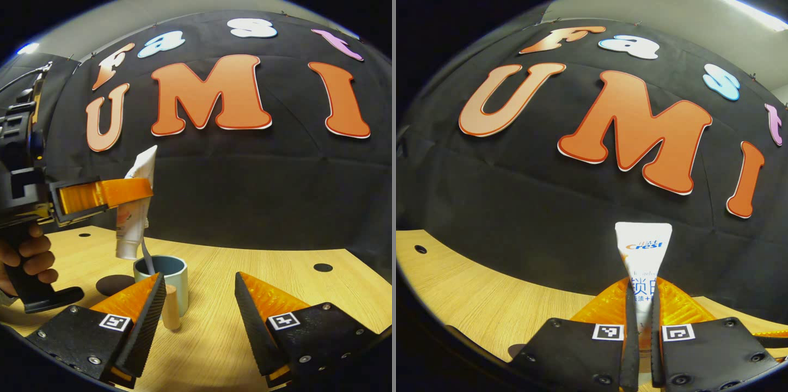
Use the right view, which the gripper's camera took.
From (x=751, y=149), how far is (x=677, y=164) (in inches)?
14.63

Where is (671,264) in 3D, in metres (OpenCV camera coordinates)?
(0.239, 0.248, 0.468)

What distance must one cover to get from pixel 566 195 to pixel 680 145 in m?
0.343

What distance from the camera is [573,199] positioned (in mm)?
431

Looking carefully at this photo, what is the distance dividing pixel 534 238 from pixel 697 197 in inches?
19.27

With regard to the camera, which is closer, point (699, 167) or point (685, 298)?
point (685, 298)

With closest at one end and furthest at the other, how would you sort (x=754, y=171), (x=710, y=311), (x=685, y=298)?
1. (x=685, y=298)
2. (x=710, y=311)
3. (x=754, y=171)

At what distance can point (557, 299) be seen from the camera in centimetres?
41.4

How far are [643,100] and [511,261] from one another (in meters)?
0.629

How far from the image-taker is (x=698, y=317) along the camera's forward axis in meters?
0.055

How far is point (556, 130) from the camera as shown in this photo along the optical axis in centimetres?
40.2

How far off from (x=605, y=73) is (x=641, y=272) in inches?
21.22

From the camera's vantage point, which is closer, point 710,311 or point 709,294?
point 710,311

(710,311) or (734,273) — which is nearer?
(710,311)

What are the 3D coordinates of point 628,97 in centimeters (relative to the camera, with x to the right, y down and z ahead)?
(7.7, -30.4, 39.8)

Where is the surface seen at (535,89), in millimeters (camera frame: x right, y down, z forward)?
(-184, -325, 380)

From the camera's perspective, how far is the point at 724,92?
0.409 m

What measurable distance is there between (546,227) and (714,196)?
1.669ft

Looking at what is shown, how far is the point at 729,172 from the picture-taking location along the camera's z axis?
1.444 feet

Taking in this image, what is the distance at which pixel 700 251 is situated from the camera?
1.503ft

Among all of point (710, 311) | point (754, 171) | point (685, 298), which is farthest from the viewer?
point (754, 171)

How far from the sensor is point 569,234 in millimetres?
441

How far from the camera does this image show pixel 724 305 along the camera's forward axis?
1.430 ft
